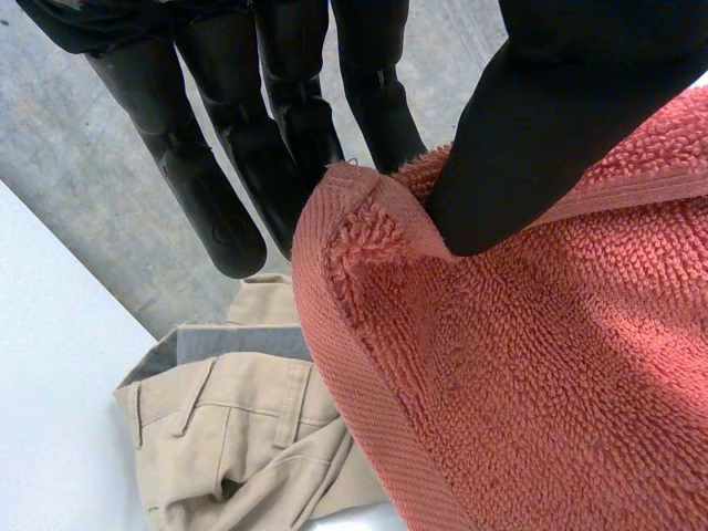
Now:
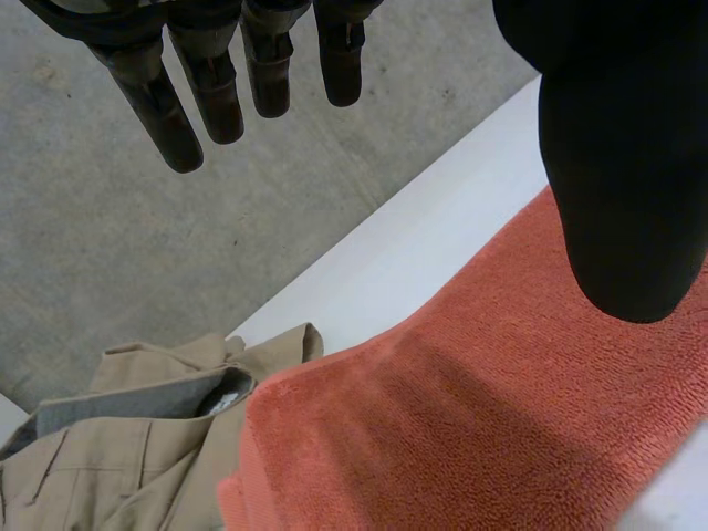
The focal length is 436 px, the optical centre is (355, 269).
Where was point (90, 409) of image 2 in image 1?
[237, 342]
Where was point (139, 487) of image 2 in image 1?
[295, 439]
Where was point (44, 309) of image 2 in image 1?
[171, 232]
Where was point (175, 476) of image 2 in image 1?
[333, 435]
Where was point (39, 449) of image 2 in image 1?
[183, 376]
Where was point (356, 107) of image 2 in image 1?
hidden
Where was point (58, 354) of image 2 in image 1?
[181, 280]
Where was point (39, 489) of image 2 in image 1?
[188, 422]
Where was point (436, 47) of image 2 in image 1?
out of view
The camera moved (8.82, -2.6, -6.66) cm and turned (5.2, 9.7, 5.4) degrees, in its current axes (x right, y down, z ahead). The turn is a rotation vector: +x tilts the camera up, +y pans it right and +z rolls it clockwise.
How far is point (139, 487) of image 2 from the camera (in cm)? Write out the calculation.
Same point in image 1: (295, 439)
Lens distortion: small
With the camera's turn undone = (295, 439) rotated by (-5.2, -9.7, -5.4) degrees = (233, 503)
Shift in x = 233 - 139 = 94 px
Pixels from centre = 233 - 355 = -122 px
Depth = (focal length · move right - pixels from centre · move ahead) / shift = (436 · 8.82 - (-122) · (-6.66)) / 94 = (3845.52 - 812.52) / 94 = 3033 / 94 = 32.3 cm
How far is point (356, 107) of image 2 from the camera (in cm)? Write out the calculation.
Same point in image 1: hidden, so can't triangulate
Depth ≈ 67.0 cm
